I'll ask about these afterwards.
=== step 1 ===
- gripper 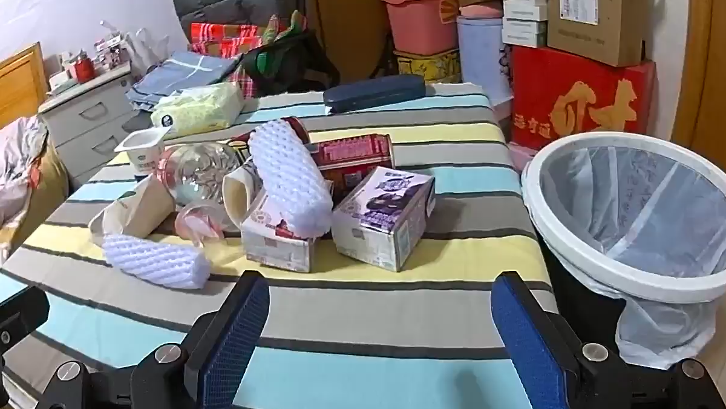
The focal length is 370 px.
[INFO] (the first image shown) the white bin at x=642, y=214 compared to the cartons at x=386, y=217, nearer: The cartons
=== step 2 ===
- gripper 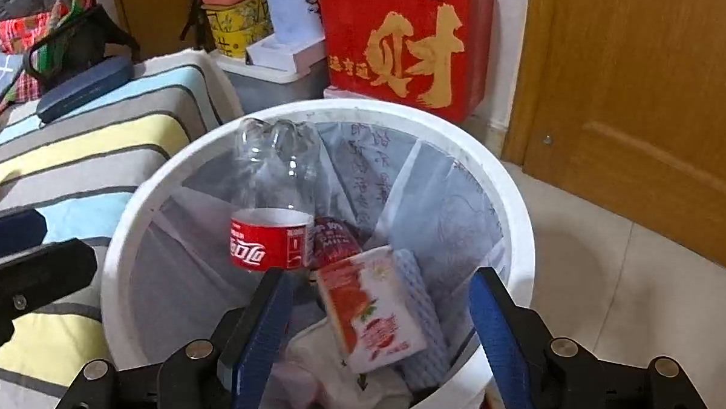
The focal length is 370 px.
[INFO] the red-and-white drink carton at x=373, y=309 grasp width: 5.2 centimeters
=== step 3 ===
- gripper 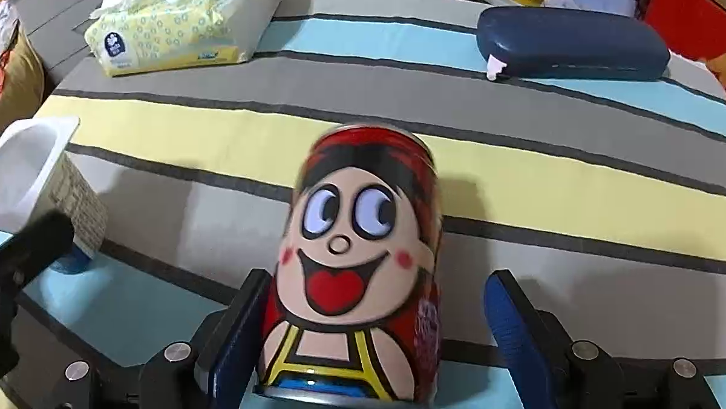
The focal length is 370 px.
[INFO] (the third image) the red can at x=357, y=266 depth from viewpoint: 9.0 centimeters
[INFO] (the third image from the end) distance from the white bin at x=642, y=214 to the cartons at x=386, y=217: 34.3 centimeters
